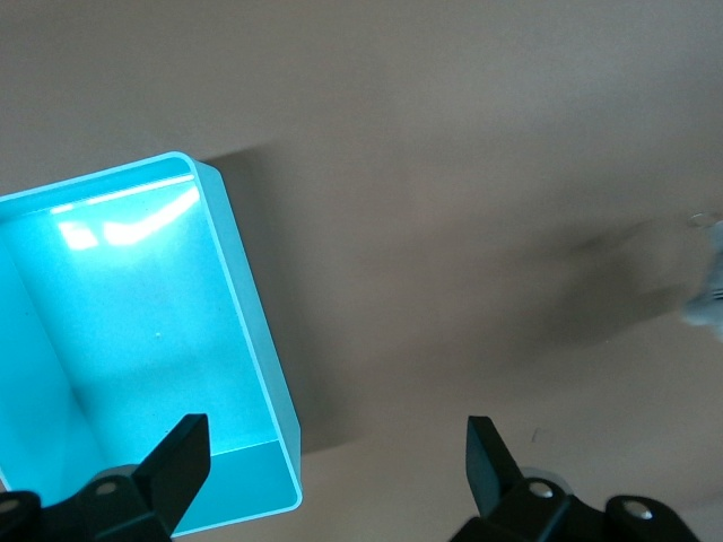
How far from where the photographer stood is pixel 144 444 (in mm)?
479

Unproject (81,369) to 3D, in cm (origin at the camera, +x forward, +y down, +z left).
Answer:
(45.3, 9.8, 29.6)

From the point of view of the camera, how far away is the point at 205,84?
0.395m

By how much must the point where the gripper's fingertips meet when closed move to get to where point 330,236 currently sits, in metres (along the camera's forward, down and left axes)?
(0.272, -0.101, 0.024)

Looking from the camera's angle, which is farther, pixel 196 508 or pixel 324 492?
pixel 324 492

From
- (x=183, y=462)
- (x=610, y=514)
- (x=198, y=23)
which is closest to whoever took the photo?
(x=610, y=514)

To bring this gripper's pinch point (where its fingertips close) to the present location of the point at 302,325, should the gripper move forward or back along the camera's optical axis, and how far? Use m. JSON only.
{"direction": "forward", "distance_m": 0.292}

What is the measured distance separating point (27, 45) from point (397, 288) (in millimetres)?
398

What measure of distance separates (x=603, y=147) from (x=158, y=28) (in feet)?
1.415

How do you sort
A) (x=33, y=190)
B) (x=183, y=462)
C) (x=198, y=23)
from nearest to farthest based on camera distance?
(x=183, y=462), (x=33, y=190), (x=198, y=23)

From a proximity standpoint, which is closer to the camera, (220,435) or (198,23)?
(198,23)

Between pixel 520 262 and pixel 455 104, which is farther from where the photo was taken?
pixel 520 262

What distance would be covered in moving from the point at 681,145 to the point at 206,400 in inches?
21.97

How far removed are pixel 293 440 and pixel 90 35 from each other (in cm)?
41.0

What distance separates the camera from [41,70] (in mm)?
385

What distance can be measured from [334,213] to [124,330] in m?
0.246

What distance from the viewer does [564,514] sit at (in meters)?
0.098

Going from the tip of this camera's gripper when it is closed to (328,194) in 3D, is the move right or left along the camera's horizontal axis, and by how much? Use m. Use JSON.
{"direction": "left", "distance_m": 0.026}

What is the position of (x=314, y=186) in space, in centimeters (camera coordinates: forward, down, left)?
(42.3, -8.6, 4.9)

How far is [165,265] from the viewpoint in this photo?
432 millimetres

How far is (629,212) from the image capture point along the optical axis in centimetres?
44.9

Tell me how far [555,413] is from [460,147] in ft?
1.054

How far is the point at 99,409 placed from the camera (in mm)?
465

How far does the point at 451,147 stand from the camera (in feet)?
1.386

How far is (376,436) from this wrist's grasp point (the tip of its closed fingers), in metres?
0.352

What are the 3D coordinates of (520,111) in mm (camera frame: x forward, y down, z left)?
(418, -158, -149)

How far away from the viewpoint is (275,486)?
1.375 ft
